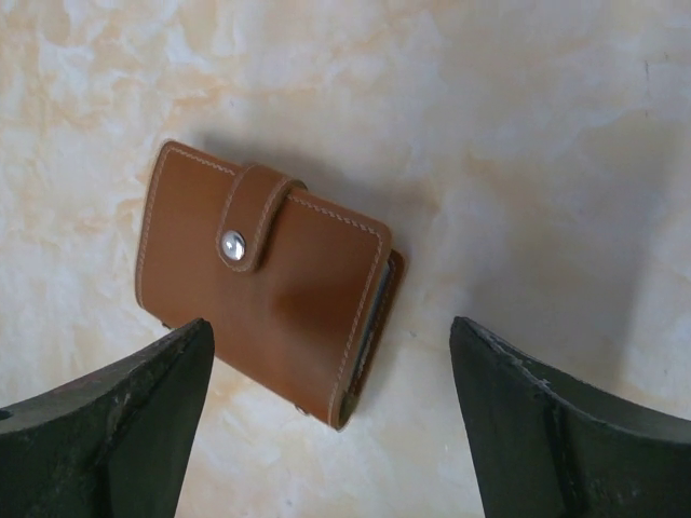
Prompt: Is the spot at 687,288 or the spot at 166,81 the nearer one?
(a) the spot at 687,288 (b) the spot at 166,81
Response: (a)

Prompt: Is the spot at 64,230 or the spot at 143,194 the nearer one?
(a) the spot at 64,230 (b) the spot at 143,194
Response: (b)

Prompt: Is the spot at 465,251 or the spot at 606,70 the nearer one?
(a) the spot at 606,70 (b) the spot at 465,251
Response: (a)

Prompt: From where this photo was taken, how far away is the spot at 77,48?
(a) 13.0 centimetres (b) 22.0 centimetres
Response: (b)

